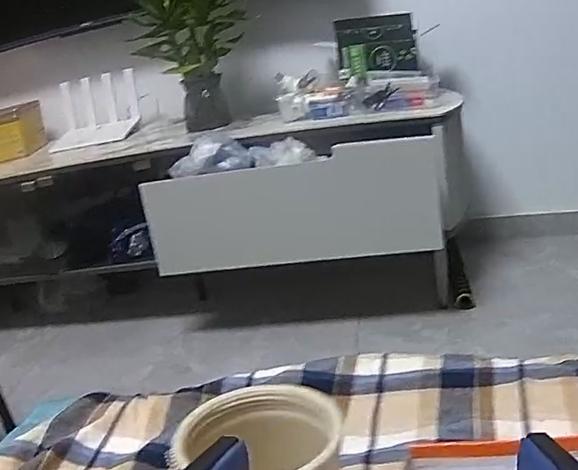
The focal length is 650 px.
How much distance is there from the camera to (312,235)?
1.253 meters

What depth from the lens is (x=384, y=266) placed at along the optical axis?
1.615 m

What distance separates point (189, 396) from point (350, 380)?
0.441 ft

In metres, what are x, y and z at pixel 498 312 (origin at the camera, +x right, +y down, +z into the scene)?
(0.439, 0.161, 1.314)

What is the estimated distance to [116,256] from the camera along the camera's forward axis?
57.98 inches

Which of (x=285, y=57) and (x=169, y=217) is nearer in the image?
(x=169, y=217)

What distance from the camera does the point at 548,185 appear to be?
1.599 meters

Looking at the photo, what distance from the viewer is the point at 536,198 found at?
161.6 cm

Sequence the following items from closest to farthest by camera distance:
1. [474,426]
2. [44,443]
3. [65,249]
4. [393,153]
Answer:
[474,426], [44,443], [393,153], [65,249]

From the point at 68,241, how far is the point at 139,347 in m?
0.319

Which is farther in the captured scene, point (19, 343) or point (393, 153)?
point (19, 343)

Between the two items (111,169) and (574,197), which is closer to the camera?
(111,169)

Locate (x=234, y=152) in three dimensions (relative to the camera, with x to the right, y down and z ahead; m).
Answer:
(-0.106, -0.159, 1.251)

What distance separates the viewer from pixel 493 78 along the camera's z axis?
59.97 inches

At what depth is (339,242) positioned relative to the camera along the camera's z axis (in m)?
1.252

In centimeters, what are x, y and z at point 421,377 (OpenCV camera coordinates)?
(10.2, 11.1, 49.4)

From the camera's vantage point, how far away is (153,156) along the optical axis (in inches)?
53.10

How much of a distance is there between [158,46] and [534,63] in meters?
0.894

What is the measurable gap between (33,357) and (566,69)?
147.8cm

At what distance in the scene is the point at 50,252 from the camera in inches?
60.69

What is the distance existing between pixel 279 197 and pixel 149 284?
2.149ft

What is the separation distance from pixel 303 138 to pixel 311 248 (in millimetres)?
216

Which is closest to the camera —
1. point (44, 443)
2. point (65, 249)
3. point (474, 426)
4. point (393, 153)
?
point (474, 426)
